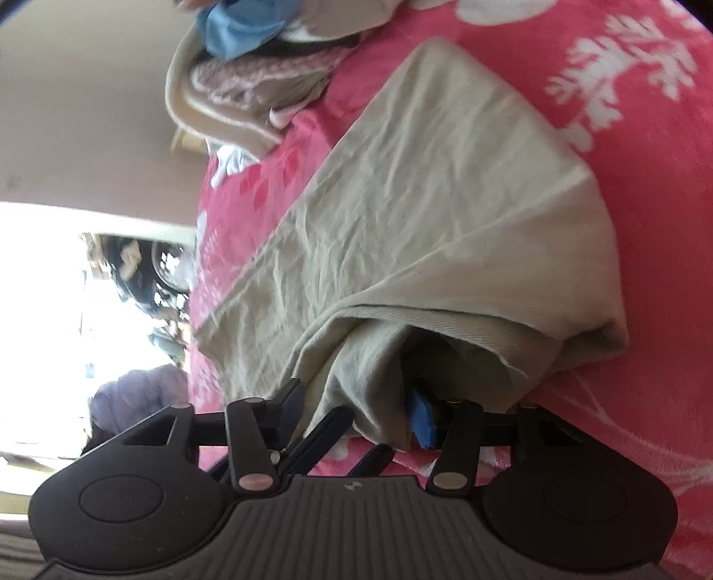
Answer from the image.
Prompt: What is the depth value of the spot at pixel x=566, y=187? Roughly is fine.
Response: The depth is 11 cm.

Prompt: What is the depth value of the spot at pixel x=132, y=173? Roughly is fine.
Response: The depth is 132 cm.

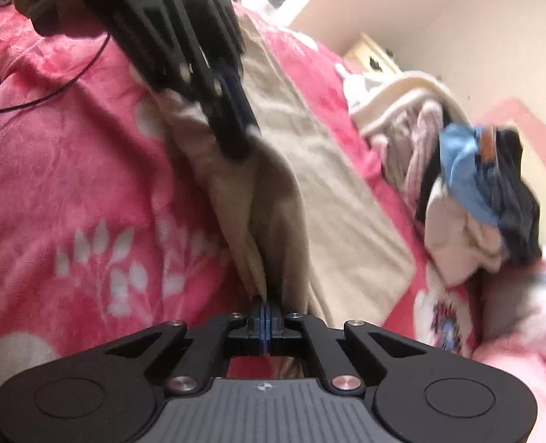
Prompt: What is the depth value of the spot at pixel x=109, y=150? Roughly is fine.
Response: The depth is 18 cm.

Prompt: What is the depth value of the spot at pixel x=159, y=370? Roughly is fine.
Response: The depth is 6 cm.

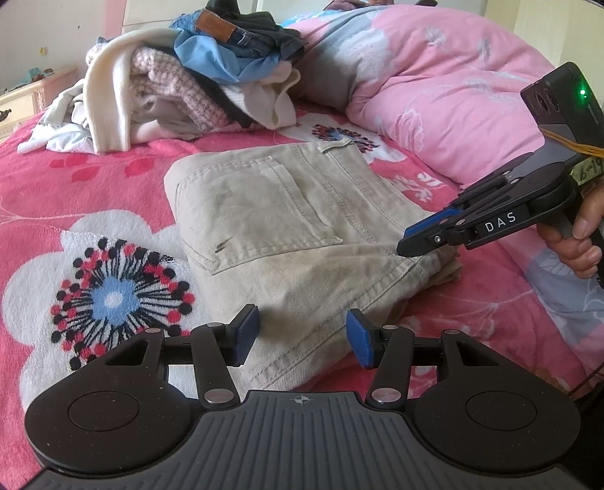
Prompt: What is the depth value of the spot at pixel x=128, y=267? Roughly is fine.
Response: The depth is 21 cm.

Prompt: What is the depth value of the spot at pixel x=307, y=345? Roughly is fine.
Response: The depth is 16 cm.

